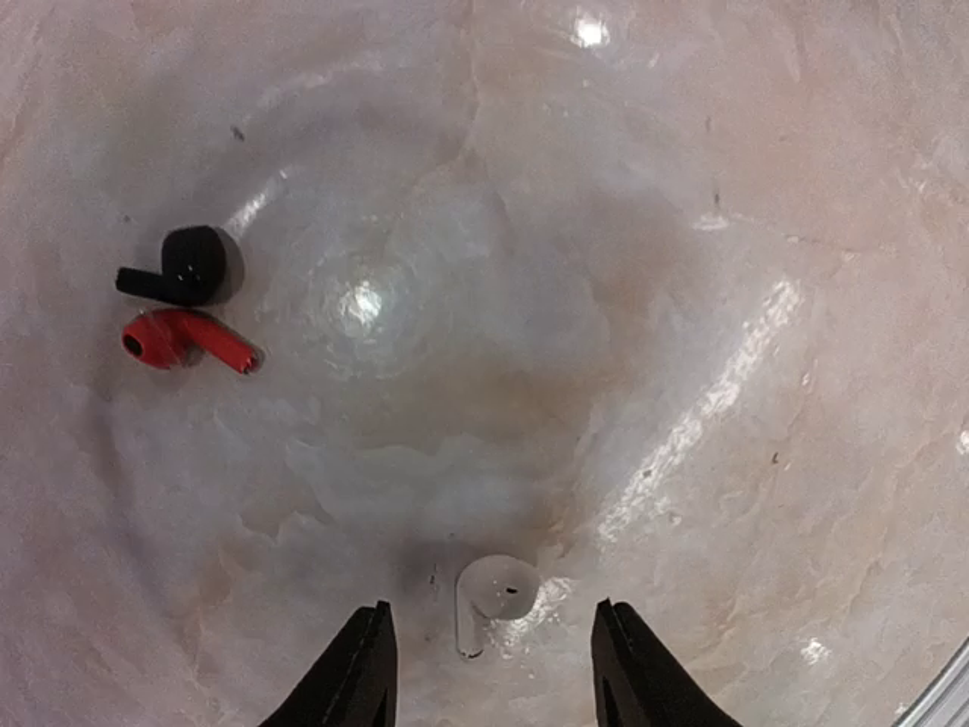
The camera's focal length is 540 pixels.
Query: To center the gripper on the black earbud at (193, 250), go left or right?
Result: left
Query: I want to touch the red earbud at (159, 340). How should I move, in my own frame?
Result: left: 2.9 inches, then up: 1.8 inches, then forward: 1.3 inches
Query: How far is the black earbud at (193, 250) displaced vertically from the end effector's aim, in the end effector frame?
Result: up: 2.5 inches
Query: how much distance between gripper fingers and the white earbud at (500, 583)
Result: 0.9 inches
